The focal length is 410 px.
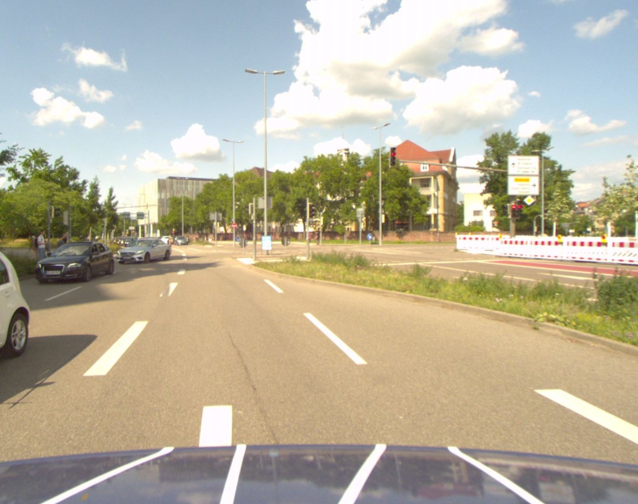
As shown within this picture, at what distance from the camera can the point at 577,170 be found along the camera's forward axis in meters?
85.1

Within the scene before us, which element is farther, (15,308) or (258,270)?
(258,270)

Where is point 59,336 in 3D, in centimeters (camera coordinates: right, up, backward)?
(-451, -148, -649)

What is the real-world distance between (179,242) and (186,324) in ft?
185

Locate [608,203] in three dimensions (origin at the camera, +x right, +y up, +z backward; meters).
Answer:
(20.40, 3.59, -34.54)

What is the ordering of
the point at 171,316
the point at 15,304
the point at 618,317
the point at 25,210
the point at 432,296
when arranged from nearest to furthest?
the point at 15,304 → the point at 618,317 → the point at 171,316 → the point at 432,296 → the point at 25,210

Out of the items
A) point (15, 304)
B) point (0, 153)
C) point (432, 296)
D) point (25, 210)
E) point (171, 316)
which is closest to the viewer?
point (15, 304)

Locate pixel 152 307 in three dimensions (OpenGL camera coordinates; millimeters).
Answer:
(-3996, -1322, -9297)

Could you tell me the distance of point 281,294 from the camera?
11.2 meters

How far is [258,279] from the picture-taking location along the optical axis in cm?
1456

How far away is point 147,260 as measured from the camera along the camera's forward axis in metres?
22.4

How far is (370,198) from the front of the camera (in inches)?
3253

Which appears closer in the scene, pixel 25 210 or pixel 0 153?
pixel 0 153

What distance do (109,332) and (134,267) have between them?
15040 mm

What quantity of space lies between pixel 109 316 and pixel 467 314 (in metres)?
7.06

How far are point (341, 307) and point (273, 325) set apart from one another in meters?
2.20

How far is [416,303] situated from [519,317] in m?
2.17

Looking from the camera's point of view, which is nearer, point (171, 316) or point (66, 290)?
point (171, 316)

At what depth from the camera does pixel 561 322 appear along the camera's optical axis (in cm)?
703

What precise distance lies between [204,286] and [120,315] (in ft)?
14.9

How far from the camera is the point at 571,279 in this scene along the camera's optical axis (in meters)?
15.3

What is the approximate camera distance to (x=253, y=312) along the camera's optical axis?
28.5 ft

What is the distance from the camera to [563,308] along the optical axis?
8.47 meters
